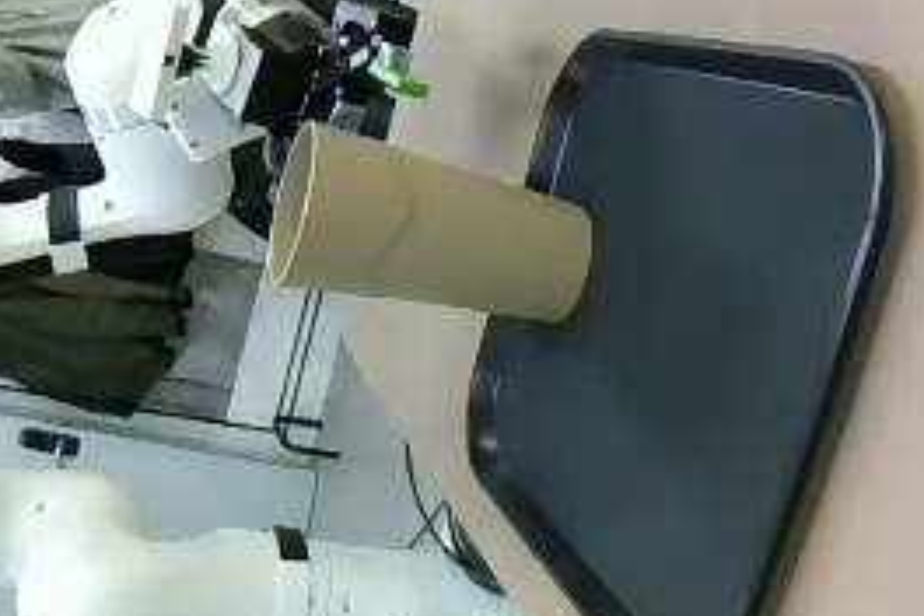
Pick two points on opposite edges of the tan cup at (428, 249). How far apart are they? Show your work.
Actual size ~ 6.9 cm
Edge pixels: (416, 299), (450, 166)
Apparent size = sqrt((450 - 416)**2 + (299 - 166)**2) = 137 px
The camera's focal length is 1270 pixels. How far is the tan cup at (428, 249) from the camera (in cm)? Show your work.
Depth = focal length * actual size / apparent size = 1270 * 6.9 / 137 = 64.0 cm
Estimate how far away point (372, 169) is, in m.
0.618
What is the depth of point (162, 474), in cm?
454.5
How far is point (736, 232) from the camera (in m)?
0.528
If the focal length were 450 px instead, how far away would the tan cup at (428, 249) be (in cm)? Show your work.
Depth = focal length * actual size / apparent size = 450 * 6.9 / 137 = 22.7 cm
